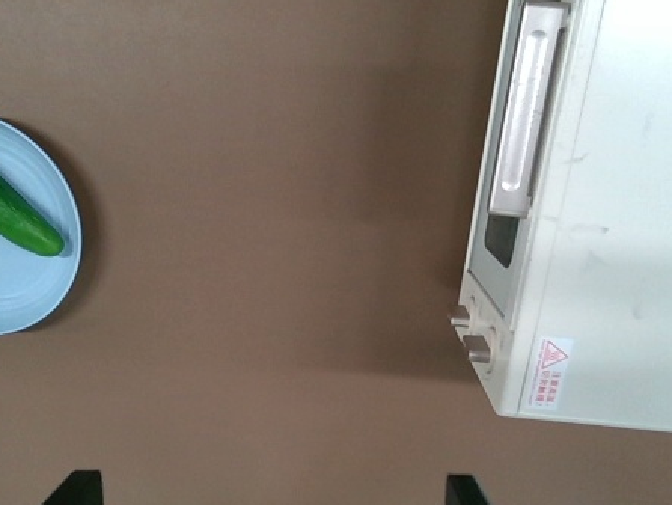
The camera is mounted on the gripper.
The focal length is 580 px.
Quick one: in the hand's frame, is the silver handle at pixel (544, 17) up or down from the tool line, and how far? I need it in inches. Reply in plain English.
The TCP, moving up or down in the gripper's own frame to center on the silver handle at pixel (544, 17), needs to go 7.3 inches up.

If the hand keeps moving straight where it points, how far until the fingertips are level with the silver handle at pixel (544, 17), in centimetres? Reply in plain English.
To be level with the silver handle at pixel (544, 17), the gripper must still advance 22.4 centimetres.

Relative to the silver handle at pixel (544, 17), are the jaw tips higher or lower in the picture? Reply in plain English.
In the picture, the jaw tips appear lower than the silver handle at pixel (544, 17).

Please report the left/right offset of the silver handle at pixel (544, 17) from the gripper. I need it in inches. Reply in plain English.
Laterally, the silver handle at pixel (544, 17) lies away from the gripper tips by 5.7 inches right.

